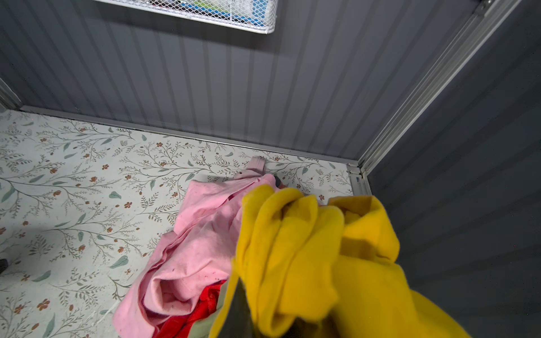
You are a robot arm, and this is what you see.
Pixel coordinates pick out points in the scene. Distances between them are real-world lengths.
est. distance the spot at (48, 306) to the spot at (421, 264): 74.3 centimetres
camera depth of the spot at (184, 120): 62.8 centimetres
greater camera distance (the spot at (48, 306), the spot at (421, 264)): The spot at (421, 264)
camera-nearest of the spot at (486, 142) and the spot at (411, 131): The spot at (486, 142)
